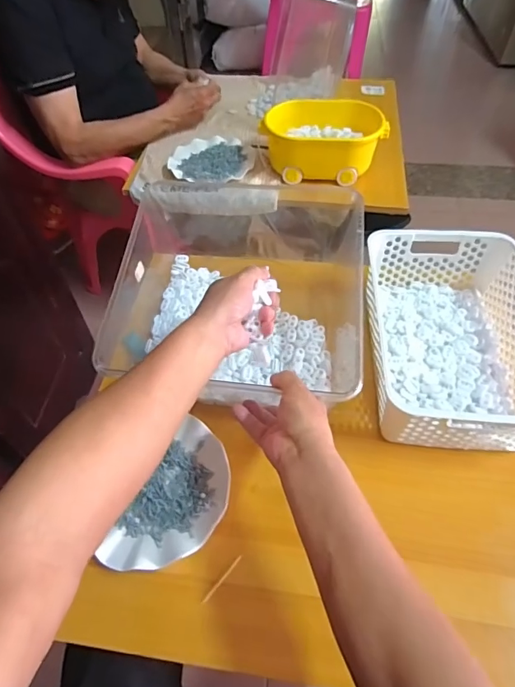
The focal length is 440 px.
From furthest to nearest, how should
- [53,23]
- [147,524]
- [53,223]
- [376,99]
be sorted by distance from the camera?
1. [53,223]
2. [376,99]
3. [53,23]
4. [147,524]

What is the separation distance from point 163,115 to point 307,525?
0.944 m

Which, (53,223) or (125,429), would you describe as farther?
(53,223)

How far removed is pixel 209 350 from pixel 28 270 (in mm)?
593

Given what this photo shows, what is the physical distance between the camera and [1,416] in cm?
81.4

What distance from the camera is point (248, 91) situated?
1.196 metres

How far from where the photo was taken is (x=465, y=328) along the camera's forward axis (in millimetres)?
646

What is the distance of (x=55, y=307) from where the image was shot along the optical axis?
0.977m

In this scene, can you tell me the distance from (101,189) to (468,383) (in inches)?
38.85

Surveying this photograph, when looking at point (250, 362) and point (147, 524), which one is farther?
point (250, 362)

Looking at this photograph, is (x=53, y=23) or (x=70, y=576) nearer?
(x=70, y=576)

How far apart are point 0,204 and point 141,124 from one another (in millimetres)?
403

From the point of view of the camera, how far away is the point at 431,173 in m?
1.774

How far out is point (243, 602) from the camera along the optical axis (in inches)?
18.33

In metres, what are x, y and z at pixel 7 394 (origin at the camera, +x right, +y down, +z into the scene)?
(-0.475, 0.097, 0.820)

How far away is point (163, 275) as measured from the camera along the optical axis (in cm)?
69.5

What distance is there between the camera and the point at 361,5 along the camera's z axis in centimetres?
188.6

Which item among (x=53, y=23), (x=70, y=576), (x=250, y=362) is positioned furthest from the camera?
(x=53, y=23)

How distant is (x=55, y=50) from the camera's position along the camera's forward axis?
90.0 centimetres

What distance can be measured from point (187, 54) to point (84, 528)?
256.1 cm

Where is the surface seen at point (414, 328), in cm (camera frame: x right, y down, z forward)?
(22.4, -2.2, 64.7)

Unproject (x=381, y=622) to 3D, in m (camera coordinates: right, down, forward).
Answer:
(0.084, 0.190, 0.310)

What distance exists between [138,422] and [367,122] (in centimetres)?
85.6
